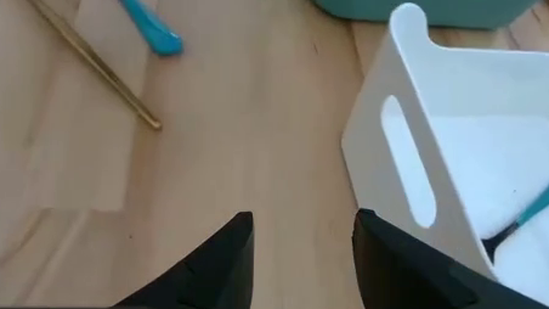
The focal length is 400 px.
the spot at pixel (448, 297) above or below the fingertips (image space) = below
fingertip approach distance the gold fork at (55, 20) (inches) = 5.9
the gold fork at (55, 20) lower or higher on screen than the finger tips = higher
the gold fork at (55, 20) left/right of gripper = left
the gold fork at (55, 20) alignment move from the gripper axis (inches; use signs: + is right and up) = (-5.5, 2.0)
